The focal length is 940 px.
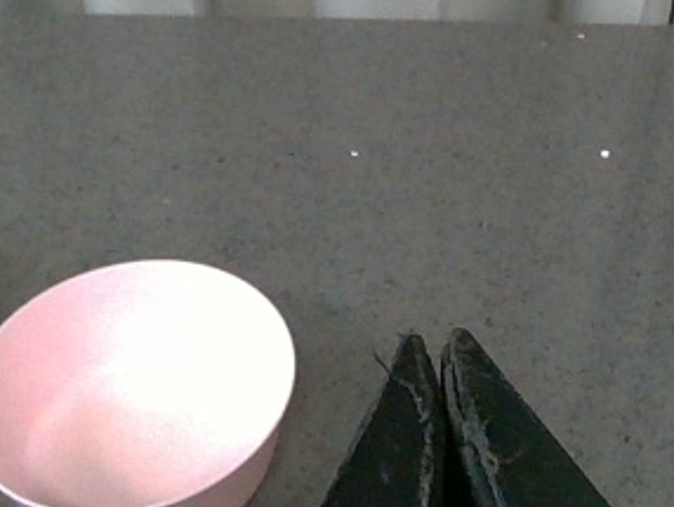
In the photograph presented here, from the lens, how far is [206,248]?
1.607ft

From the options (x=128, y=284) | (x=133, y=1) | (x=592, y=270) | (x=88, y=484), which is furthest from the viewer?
(x=133, y=1)

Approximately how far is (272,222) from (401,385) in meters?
0.42

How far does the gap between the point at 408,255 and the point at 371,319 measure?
0.164ft

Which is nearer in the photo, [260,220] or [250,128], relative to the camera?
[260,220]

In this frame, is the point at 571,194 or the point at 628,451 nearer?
the point at 628,451

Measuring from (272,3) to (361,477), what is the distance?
66.3cm

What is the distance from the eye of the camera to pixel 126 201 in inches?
20.54

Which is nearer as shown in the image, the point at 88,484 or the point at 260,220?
the point at 88,484

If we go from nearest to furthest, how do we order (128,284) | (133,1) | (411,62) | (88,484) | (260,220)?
(88,484), (128,284), (260,220), (411,62), (133,1)

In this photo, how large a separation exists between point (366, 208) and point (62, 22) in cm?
33.8

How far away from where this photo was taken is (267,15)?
714 mm

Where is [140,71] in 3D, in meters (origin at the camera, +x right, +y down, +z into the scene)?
(-0.136, -0.126, 0.643)

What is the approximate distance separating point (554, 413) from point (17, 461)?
0.22 meters

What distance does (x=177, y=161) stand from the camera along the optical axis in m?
0.55

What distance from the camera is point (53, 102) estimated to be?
607mm

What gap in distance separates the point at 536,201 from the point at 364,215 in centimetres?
9.6

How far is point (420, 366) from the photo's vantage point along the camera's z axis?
93 millimetres

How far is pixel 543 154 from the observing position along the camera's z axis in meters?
0.55

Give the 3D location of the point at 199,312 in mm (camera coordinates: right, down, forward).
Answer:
(-60, 25, 417)

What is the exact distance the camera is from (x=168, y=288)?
41.6 cm

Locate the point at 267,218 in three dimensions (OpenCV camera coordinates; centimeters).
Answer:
(-3.7, -2.0, 50.7)

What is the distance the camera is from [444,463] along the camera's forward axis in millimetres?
85
